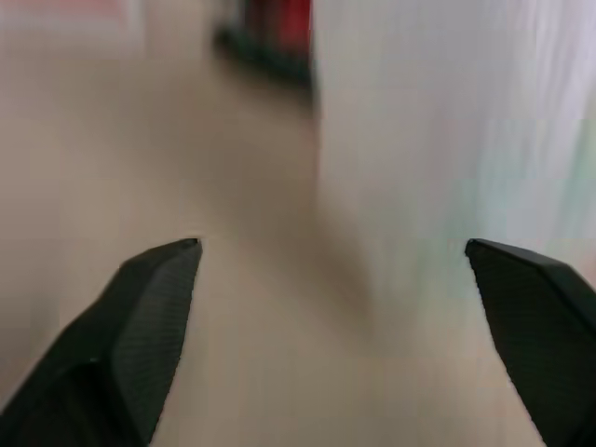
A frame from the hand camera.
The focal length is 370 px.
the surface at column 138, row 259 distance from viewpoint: 3 in
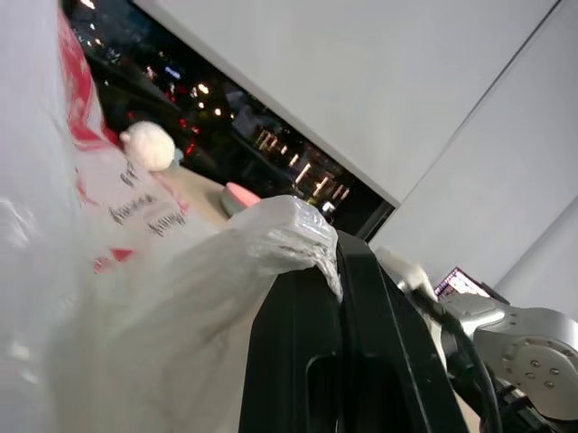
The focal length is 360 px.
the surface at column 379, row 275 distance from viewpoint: 3 in
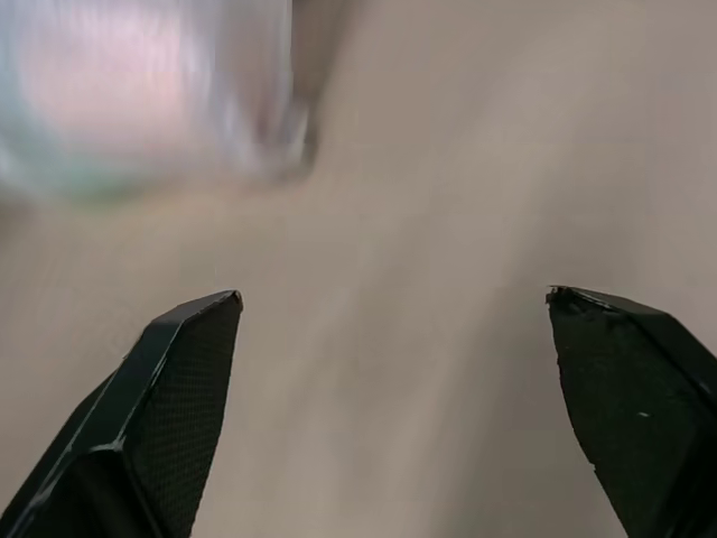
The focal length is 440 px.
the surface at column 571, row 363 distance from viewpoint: 3 in
